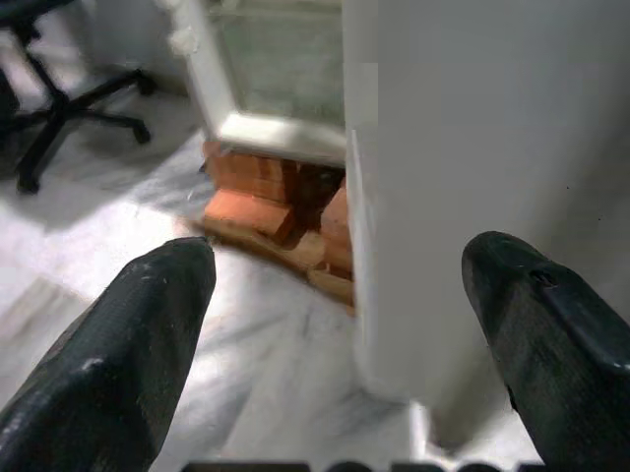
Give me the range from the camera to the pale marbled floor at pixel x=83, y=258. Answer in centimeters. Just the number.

96.7

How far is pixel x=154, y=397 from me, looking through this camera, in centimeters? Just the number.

6.7

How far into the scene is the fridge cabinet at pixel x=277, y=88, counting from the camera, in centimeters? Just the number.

82.5

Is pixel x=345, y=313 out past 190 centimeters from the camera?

nope

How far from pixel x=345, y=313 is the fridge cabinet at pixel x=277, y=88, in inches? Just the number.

19.4

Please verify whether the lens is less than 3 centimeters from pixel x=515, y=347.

nope

